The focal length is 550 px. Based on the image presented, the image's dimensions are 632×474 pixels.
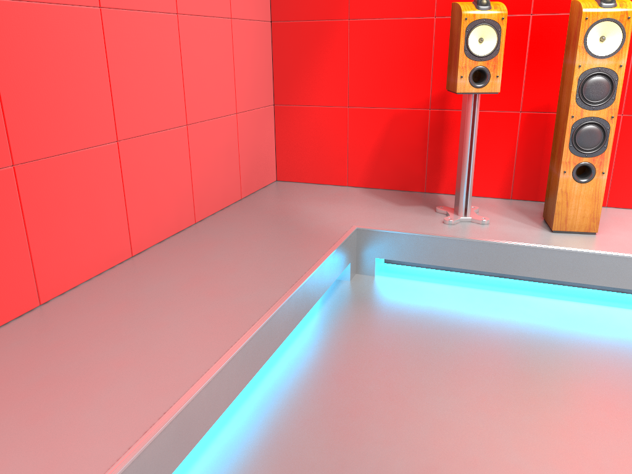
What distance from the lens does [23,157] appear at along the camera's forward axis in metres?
1.80

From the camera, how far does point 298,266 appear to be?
7.40 feet

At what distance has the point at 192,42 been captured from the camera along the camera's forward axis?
8.60 feet

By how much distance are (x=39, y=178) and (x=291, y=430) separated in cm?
119

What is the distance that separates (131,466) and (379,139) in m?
2.54

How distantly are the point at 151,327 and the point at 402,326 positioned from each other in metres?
1.03

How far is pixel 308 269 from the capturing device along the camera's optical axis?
7.30 ft

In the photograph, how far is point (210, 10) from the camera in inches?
108

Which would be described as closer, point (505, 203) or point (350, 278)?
point (350, 278)

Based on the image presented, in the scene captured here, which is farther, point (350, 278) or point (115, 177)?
point (350, 278)

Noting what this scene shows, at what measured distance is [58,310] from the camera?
1899mm

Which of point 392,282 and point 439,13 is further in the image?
point 439,13

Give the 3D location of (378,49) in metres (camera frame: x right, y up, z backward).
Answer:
(0.37, 1.10, -3.19)

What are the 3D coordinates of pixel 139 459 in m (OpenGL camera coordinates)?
(-0.40, -0.50, -1.23)

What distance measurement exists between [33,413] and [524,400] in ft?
4.79

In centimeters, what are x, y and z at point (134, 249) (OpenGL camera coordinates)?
(-79, -5, -238)

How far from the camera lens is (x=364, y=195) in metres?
3.32

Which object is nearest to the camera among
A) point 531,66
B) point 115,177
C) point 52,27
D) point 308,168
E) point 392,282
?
point 52,27

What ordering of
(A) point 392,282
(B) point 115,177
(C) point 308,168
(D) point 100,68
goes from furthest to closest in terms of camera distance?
(C) point 308,168 → (A) point 392,282 → (B) point 115,177 → (D) point 100,68

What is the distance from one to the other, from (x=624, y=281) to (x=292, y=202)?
1.73m

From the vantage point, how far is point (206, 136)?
9.26ft

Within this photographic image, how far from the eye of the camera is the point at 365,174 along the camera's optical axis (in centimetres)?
346

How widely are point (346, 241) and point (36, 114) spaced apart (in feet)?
4.56
